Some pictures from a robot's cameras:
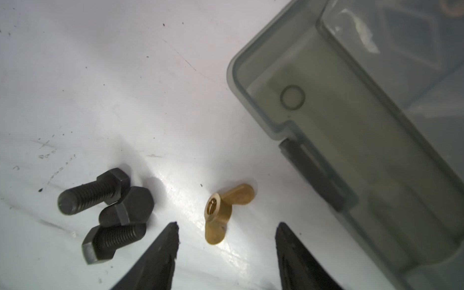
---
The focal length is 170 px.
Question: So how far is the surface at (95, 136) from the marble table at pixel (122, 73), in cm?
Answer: 5.5

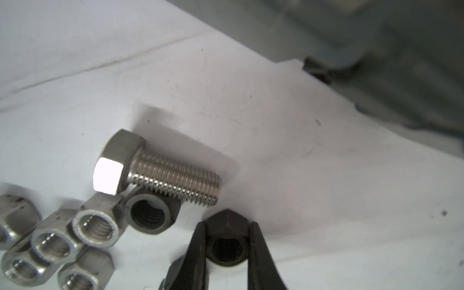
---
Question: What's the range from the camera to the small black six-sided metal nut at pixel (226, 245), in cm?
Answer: 9.2

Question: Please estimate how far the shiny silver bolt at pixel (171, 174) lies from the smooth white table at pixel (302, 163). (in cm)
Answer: 6.3

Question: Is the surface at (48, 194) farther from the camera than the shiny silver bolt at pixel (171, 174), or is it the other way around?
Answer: surface at (48, 194)

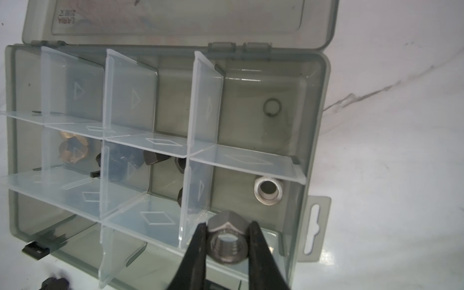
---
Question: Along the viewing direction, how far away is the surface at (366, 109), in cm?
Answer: 13.2

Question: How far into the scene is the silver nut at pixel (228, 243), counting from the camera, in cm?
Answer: 9.2

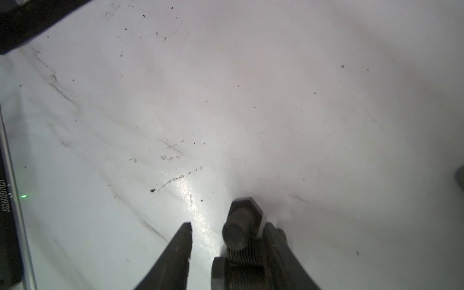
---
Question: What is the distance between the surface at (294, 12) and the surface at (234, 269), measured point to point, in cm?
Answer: 19.0

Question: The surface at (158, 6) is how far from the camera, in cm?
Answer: 17.3

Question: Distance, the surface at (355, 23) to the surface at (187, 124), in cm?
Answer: 15.2

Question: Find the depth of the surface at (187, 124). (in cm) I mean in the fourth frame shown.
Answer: 15.0

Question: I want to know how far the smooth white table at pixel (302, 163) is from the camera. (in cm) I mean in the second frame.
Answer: 8.5

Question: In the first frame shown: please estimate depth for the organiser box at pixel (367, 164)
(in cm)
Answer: 10.6

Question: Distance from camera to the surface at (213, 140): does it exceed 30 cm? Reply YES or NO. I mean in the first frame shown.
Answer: NO

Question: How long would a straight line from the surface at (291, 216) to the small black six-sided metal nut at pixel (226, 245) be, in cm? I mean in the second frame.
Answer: 3.9

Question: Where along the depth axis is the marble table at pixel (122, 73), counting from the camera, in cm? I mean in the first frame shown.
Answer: 13.0

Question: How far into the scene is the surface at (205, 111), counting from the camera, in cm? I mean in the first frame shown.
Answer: 12.1

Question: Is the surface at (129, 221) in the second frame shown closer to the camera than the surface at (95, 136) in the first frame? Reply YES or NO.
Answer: YES

